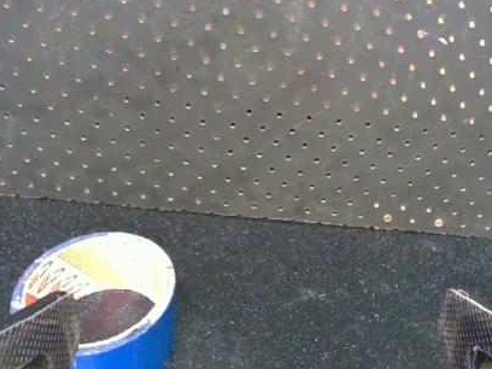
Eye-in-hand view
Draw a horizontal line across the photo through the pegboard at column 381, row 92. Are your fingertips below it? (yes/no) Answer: yes
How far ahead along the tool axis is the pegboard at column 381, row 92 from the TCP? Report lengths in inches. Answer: 9.8 inches
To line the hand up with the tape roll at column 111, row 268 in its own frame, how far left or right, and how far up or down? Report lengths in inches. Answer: left 4.3 inches / down 4.5 inches
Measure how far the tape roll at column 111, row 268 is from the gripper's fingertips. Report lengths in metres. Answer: 0.210 metres
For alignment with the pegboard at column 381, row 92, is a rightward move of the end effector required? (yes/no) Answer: yes
